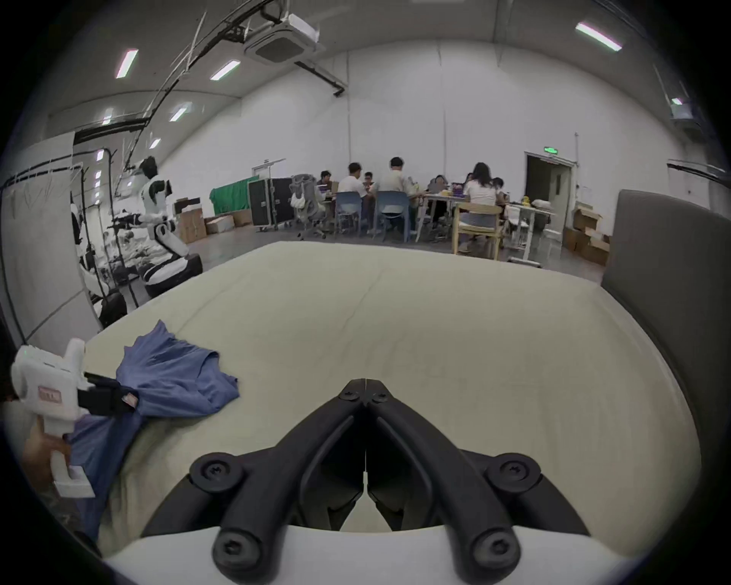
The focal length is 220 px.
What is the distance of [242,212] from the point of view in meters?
6.39

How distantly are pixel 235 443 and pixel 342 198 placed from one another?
11.066ft

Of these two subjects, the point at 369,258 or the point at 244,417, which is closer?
the point at 244,417

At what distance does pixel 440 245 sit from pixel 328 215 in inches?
84.35

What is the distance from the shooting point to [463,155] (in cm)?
425.1

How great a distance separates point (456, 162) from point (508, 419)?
18.779 ft

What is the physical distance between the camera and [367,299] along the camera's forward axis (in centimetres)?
60.4

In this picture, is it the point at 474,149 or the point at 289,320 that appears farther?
the point at 474,149

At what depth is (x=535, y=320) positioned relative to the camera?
0.47m

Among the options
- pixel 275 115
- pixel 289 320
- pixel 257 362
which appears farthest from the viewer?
pixel 275 115

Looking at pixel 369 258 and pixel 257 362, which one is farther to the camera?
pixel 369 258

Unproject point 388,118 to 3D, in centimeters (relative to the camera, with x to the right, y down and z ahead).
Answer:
(61.5, -453.0, 441.9)

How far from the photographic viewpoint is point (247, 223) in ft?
21.81

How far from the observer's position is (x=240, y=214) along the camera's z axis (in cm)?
637.6

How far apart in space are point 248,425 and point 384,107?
6.50m

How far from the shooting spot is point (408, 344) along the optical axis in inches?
16.97

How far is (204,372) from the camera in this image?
13.28 inches

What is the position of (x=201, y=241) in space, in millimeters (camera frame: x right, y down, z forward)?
(-4702, -1488, 4976)

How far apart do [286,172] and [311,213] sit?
4058mm

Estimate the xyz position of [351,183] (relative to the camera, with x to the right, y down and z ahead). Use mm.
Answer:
(-210, -1642, 2997)

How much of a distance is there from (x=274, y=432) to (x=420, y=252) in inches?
37.77

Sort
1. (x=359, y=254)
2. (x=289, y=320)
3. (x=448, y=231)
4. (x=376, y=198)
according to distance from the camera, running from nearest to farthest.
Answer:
(x=289, y=320) < (x=359, y=254) < (x=376, y=198) < (x=448, y=231)

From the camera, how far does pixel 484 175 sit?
2033 millimetres
